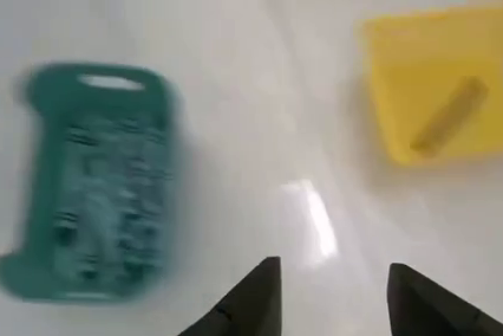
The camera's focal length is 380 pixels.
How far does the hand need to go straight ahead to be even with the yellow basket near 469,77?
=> The yellow basket near 469,77 lies ahead of the gripper tips, along the gripper axis, by 26.0 centimetres.
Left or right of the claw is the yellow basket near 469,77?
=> With respect to the fingers, the yellow basket near 469,77 is located on the right.
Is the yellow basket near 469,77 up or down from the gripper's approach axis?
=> In the tool frame, the vertical direction toward the yellow basket near 469,77 is up.
